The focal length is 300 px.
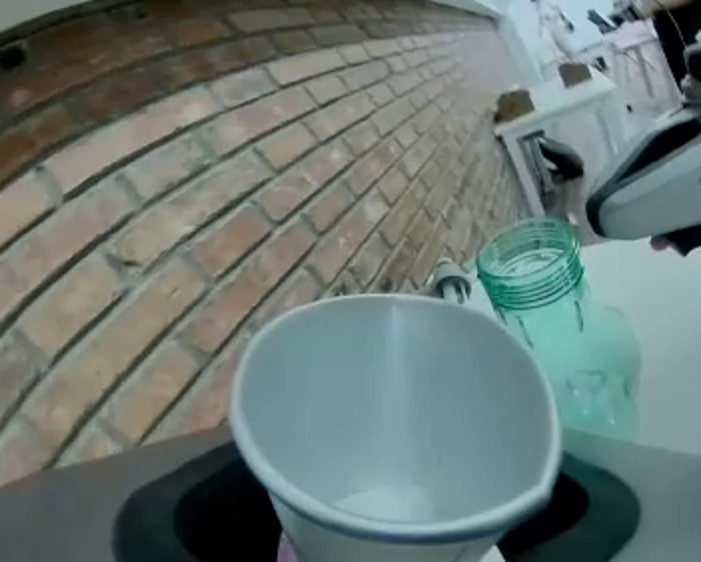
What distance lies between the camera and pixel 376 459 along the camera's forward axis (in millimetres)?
106

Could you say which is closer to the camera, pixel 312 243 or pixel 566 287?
pixel 566 287

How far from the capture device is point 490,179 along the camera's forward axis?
3.576 feet

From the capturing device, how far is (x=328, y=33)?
55.4 centimetres

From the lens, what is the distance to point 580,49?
2596 millimetres

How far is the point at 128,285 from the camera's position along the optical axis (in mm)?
280

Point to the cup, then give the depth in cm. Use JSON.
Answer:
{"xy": [394, 435], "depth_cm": 10.5}

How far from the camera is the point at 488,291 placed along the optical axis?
17.0cm

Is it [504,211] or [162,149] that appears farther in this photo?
[504,211]

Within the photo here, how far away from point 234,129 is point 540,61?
4.514m

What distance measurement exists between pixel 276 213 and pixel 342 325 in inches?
13.62

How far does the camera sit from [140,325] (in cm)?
28.3

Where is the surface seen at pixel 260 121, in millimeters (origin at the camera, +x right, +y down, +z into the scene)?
(-139, -239, 416)

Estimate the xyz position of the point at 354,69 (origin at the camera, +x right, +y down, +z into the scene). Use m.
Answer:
(0.001, -0.479, 0.596)

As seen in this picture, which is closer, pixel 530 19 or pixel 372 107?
pixel 372 107

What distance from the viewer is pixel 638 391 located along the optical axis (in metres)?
0.226

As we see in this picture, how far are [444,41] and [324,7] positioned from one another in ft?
2.760

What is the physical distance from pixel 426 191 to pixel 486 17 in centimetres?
326.0
